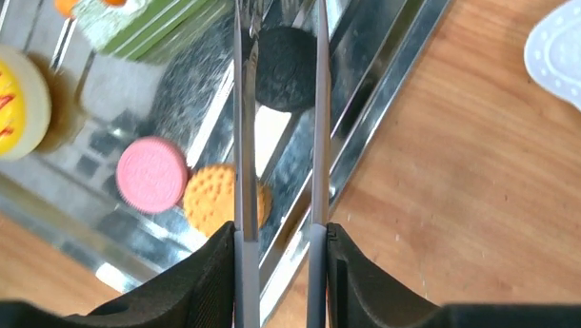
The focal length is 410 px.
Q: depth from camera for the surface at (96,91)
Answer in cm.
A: 25.9
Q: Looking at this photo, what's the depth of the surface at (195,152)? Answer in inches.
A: 9.8
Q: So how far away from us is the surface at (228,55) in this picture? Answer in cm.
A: 23.8
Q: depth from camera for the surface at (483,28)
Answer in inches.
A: 8.2
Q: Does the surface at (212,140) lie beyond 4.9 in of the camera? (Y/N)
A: Y
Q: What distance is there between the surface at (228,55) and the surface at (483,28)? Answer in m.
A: 0.137
